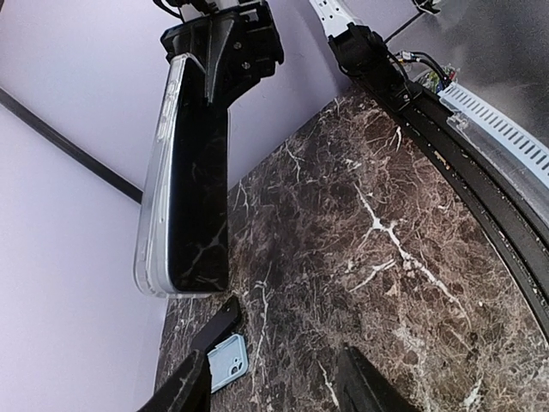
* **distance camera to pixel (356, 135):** 531 mm
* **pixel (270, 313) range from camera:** 440 mm
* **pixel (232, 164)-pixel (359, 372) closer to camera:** pixel (359, 372)
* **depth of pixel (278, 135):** 795 mm
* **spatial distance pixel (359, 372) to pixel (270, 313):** 390 mm
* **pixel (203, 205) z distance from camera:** 161 mm
